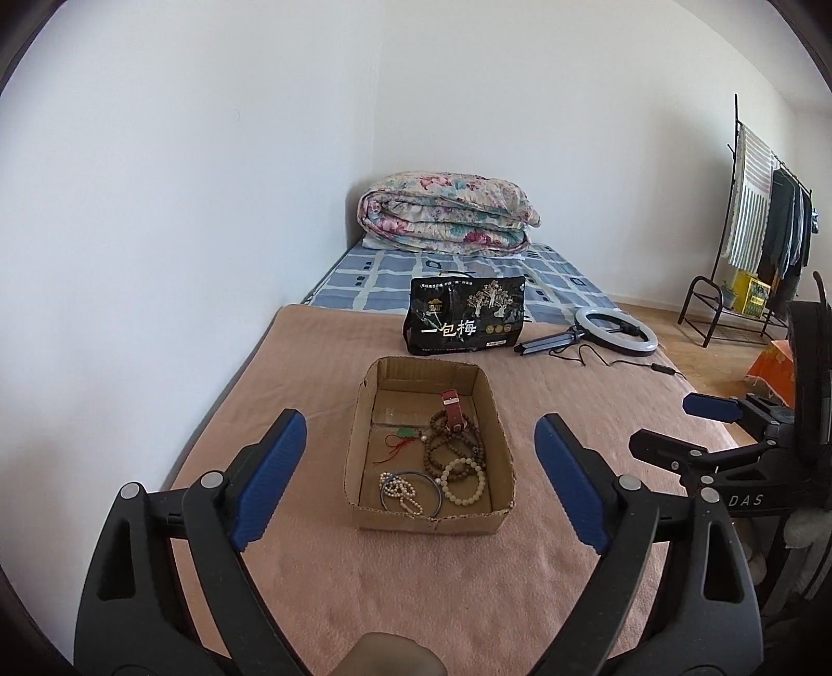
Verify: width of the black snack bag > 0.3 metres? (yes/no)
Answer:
no
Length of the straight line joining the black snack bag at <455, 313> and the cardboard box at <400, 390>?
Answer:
0.187 metres
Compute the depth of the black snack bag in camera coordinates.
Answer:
0.600 metres
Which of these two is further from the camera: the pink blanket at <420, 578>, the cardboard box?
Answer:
the cardboard box
